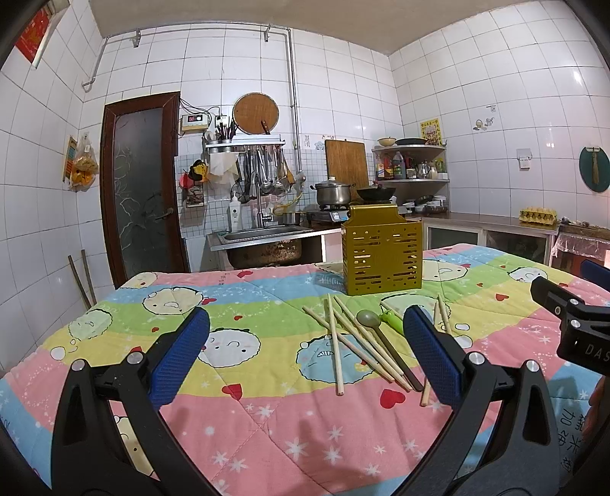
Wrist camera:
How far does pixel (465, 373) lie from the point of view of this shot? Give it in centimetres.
Approximately 5.5 centimetres.

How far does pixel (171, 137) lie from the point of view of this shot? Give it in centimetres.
Approximately 138.1 centimetres.

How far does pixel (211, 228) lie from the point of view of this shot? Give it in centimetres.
Approximately 160.7 centimetres.

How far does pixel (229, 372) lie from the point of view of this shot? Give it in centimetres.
Approximately 22.7 centimetres.

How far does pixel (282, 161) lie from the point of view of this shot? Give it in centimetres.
Approximately 170.9 centimetres.

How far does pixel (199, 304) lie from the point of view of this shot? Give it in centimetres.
Approximately 40.7 centimetres.

